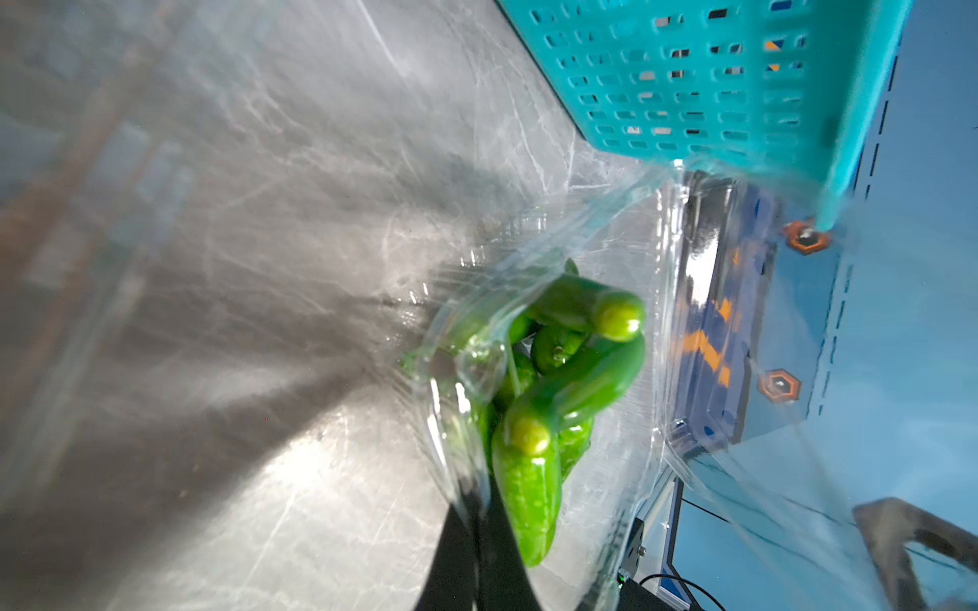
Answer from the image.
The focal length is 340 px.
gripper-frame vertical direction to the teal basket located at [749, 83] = up
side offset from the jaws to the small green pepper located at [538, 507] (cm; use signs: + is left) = -1.5
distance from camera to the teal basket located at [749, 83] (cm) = 10.5
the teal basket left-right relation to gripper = right
